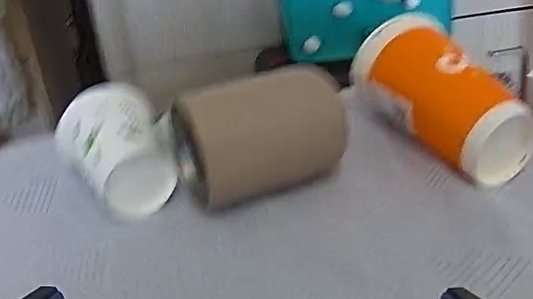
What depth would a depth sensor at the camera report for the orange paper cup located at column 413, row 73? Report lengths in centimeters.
39.0
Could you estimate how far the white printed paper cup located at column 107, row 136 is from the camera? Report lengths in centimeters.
36.8
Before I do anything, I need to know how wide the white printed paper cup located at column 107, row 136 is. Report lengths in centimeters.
5.9
